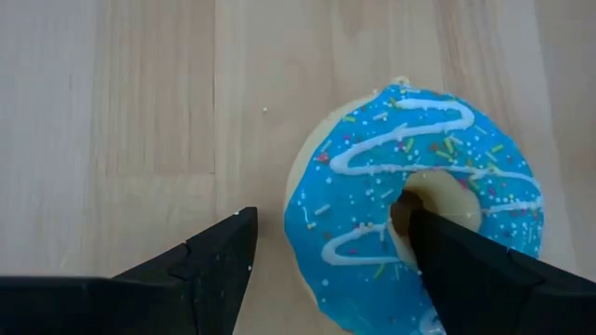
Determine the additional camera distance of point 206,52 over point 199,299.

5.7 cm.

I'd like the distance from the camera to point 100,220.

10.6 cm.

Give me the range from the camera to the blue-iced donut at pixel 410,177.

9.1 cm.

I'd like the distance from the camera to point 413,17.

13.0 cm.

Measure the straight-line distance from the blue-iced donut at pixel 410,177 to point 377,251.

2.4 cm.

From where the camera stands, is point 378,175 or point 373,58 closer?

Point 378,175.

How far is point 377,251 from where the picture was taken?

8.9 cm.

Give an estimate of the distance between point 199,299 and point 373,58.

11.0 cm.

